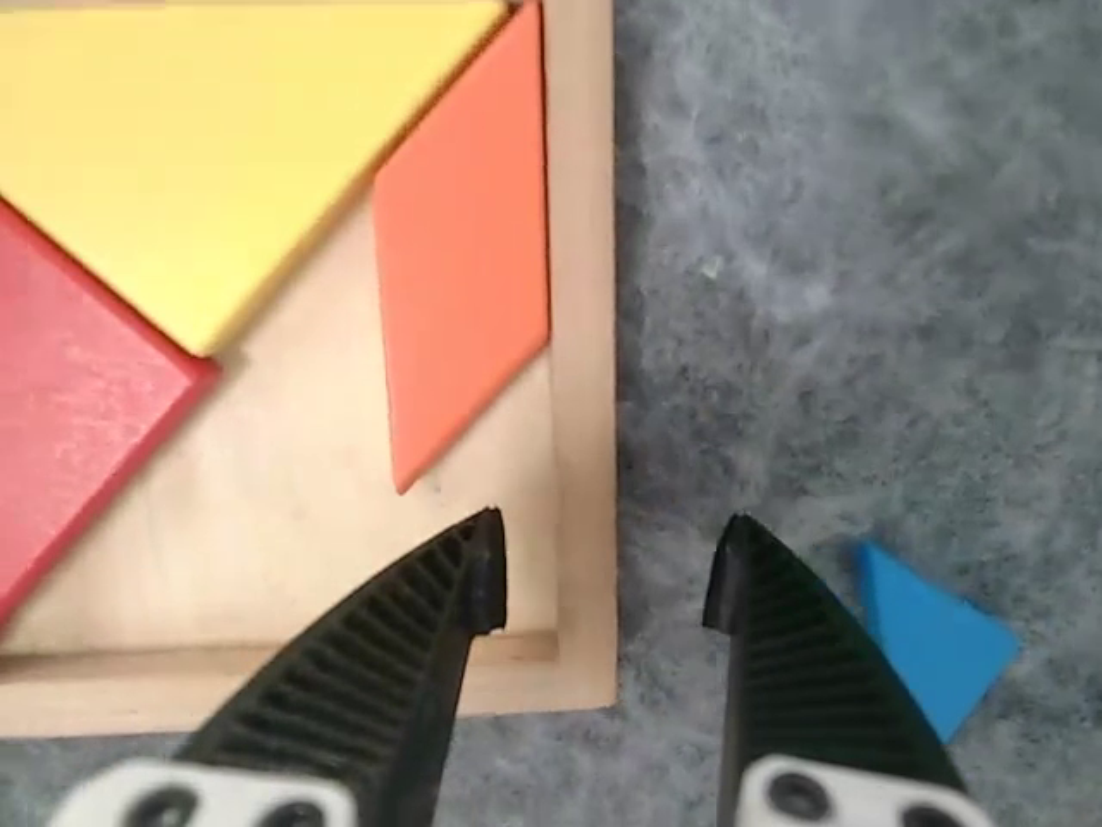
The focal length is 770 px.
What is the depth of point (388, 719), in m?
0.083
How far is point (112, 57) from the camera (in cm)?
11.2
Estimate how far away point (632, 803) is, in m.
0.148
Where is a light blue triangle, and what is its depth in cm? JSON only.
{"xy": [930, 640], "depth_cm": 13.7}
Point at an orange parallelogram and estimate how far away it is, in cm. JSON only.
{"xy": [467, 259], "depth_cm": 11.8}
